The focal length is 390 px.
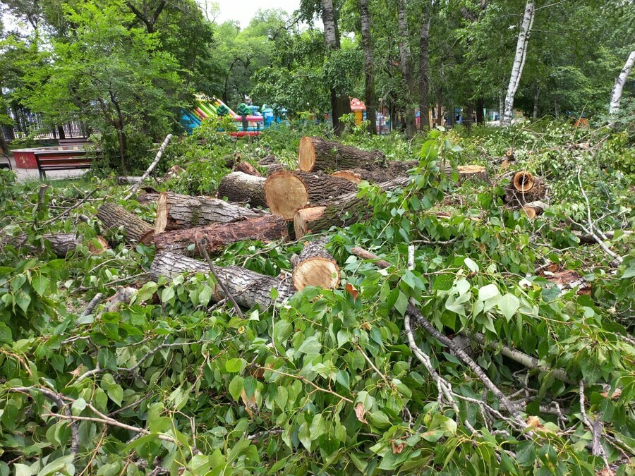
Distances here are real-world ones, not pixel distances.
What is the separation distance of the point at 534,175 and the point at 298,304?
4.91 meters

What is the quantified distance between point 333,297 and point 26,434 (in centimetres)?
149

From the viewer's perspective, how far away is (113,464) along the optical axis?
4.64 feet

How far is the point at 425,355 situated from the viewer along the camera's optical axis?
5.97ft

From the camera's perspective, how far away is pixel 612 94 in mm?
11742

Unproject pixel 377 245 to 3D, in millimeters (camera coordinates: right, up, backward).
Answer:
(458, -59, -2980)

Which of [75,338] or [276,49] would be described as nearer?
[75,338]

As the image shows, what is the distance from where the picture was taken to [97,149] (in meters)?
10.5

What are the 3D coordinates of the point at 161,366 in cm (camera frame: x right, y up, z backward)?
(-88, -73, -222)

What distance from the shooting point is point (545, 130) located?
9664 mm

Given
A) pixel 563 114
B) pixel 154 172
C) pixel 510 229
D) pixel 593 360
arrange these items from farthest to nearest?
pixel 563 114
pixel 154 172
pixel 510 229
pixel 593 360

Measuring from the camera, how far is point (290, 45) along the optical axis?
13727 mm

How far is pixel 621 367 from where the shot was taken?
1503mm

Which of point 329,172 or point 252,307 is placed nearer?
point 252,307

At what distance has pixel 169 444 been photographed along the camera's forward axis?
1.44 meters

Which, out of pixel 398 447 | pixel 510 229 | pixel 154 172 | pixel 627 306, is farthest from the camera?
pixel 154 172

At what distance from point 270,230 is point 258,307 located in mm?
2094

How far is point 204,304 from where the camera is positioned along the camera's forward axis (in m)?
2.21

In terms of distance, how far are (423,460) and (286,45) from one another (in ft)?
47.8

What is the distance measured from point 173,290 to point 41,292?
73 centimetres

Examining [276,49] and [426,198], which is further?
[276,49]

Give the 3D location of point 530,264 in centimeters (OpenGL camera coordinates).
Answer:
(146, -18, -269)

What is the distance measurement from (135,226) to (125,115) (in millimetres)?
7552
